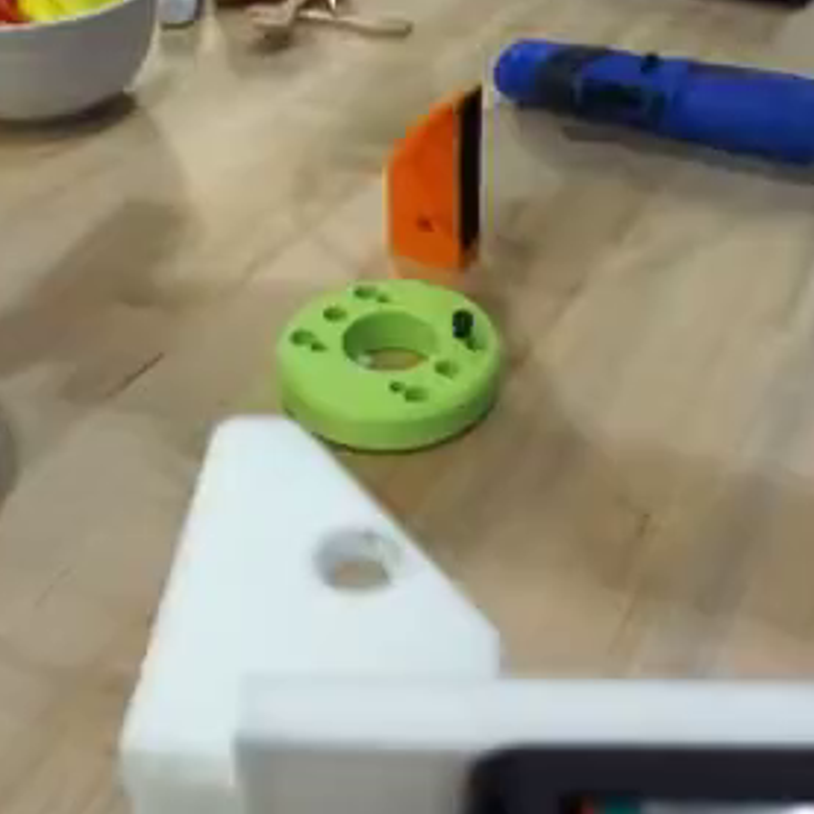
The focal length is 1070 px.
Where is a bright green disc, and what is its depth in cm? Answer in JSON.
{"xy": [392, 354], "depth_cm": 44.4}
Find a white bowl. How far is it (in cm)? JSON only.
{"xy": [33, 71], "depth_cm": 55.9}
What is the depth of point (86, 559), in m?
0.357
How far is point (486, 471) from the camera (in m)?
0.394
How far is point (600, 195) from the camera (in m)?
0.557
